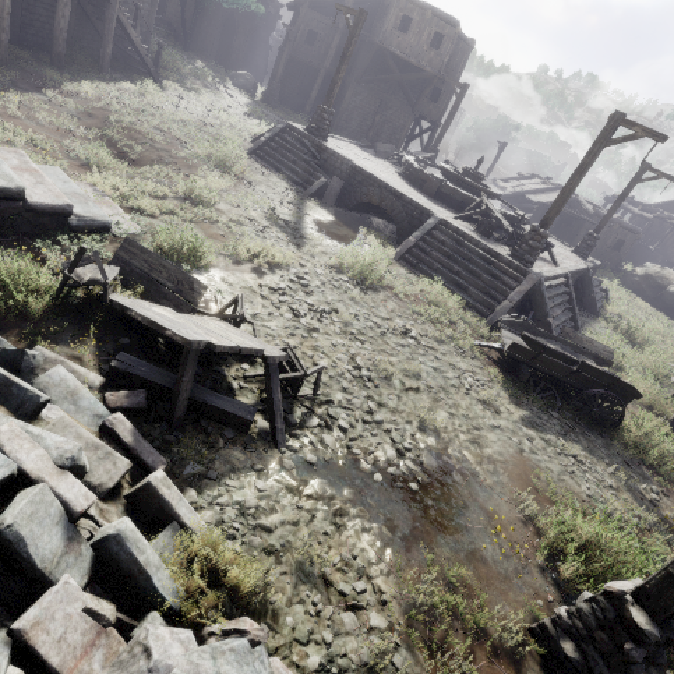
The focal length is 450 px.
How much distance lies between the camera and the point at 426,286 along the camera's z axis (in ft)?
43.1

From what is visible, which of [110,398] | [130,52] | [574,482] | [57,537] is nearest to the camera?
[57,537]

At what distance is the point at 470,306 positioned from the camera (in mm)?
13316

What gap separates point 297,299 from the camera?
9265 mm

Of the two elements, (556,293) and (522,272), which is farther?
(556,293)

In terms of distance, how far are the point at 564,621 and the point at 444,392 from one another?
4.33 metres

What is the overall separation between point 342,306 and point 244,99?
23.5 meters

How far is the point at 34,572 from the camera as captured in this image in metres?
3.12

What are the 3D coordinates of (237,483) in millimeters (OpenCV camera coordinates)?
(-1127, 1650, 5158)

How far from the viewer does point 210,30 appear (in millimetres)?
37641

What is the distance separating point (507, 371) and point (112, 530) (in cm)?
924

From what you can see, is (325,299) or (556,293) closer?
(325,299)

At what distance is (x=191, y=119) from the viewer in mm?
18241

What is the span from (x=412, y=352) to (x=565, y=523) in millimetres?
4129

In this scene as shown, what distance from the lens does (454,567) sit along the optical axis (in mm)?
5344

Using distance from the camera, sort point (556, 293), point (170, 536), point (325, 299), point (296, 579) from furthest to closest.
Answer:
point (556, 293) > point (325, 299) > point (296, 579) > point (170, 536)

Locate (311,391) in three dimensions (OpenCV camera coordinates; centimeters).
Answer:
(-39, 82, 696)

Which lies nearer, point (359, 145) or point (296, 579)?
point (296, 579)

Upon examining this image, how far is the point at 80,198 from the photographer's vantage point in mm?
8383

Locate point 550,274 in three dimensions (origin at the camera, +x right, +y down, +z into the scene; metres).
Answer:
(6.87, -2.06, 14.32)

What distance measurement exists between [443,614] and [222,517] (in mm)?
2554

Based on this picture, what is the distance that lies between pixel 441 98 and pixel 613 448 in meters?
30.0

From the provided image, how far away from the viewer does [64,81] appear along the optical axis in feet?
50.7
